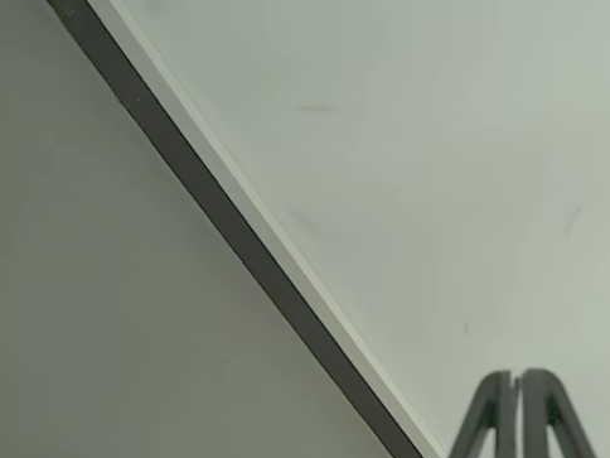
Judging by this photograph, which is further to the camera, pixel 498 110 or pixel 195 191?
pixel 195 191

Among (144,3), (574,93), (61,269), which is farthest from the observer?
(144,3)

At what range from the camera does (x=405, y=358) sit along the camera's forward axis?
28.89 inches

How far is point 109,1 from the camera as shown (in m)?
0.706

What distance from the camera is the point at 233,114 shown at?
70.5 cm

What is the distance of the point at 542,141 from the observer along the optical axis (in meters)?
0.568

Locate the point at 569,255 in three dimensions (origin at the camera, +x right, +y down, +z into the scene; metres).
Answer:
(0.263, 0.021, 0.593)

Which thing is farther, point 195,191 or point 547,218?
point 195,191

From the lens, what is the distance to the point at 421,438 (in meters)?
0.756

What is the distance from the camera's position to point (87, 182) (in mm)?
674

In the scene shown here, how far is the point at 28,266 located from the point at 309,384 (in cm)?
31.4

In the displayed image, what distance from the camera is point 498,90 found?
57.2 centimetres

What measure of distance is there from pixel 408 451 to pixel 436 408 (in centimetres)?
8.5

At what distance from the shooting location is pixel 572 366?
63.5cm

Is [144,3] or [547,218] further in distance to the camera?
[144,3]

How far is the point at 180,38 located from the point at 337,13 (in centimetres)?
16.7

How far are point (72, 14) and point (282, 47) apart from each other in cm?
21.8

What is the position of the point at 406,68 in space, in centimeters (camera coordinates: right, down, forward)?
(9.5, -14.9, 60.4)

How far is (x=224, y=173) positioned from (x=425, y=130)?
0.226 metres

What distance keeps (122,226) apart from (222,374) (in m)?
0.170

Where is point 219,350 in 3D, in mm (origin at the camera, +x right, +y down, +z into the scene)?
(-86, 127, 688)

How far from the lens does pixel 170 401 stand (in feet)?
2.030

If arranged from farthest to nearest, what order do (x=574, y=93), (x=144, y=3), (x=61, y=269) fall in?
(x=144, y=3) > (x=61, y=269) > (x=574, y=93)
